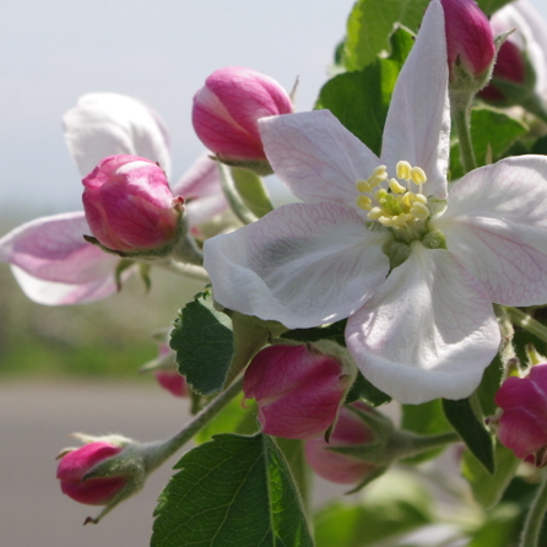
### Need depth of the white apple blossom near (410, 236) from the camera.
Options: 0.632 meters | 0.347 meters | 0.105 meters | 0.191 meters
0.191 meters

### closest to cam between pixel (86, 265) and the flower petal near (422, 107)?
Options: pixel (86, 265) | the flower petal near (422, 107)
the flower petal near (422, 107)

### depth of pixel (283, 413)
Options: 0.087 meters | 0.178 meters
0.178 meters

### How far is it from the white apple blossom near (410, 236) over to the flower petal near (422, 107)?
0.014 meters

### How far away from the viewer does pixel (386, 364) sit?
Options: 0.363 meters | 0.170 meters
0.170 meters

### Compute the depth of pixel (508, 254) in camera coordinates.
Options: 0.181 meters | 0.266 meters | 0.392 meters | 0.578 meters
0.181 meters

